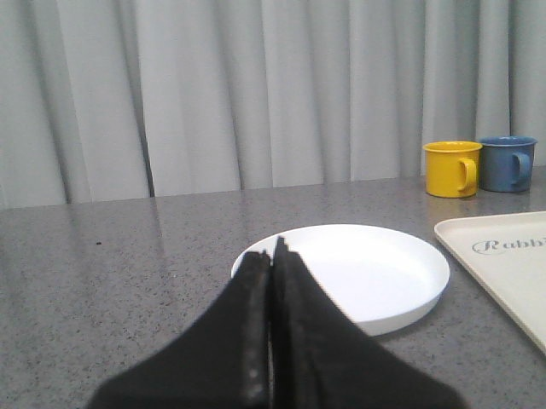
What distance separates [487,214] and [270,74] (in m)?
0.38

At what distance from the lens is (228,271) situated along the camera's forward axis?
42.1 centimetres

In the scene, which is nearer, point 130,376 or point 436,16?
point 130,376

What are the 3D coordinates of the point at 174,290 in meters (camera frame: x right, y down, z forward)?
(-0.093, 0.098, 0.393)

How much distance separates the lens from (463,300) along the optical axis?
333mm

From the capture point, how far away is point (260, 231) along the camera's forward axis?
527 millimetres

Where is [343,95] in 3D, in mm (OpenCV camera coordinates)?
(116, -149, 697)

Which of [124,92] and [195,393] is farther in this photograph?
[124,92]

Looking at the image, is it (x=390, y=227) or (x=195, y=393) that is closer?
(x=195, y=393)

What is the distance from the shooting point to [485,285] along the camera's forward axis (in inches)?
12.94

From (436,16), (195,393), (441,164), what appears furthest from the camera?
(436,16)

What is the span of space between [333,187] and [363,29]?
25.4 centimetres

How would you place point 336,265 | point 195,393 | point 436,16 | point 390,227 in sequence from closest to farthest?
point 195,393 < point 336,265 < point 390,227 < point 436,16

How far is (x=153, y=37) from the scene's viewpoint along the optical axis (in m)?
0.65

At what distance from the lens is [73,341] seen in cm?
32.6

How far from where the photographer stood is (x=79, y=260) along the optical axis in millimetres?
488

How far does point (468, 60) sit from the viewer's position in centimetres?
68.4

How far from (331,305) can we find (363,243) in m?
0.36

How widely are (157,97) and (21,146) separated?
9.53 inches

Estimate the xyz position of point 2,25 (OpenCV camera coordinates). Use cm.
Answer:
(-41.5, -24.6, 64.5)

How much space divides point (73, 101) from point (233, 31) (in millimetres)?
281

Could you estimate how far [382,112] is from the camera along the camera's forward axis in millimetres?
693

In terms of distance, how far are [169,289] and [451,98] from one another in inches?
21.22
